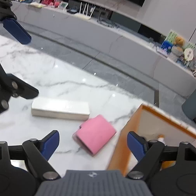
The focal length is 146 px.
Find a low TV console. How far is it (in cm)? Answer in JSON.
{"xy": [115, 32], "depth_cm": 143.7}
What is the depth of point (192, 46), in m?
1.37
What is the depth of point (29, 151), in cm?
7.3
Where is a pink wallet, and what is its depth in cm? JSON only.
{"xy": [95, 135], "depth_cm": 34.3}
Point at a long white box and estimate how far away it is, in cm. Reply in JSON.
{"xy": [60, 110], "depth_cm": 36.0}
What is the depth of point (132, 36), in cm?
152.6
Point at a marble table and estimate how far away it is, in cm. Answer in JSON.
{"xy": [61, 76], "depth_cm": 49.8}
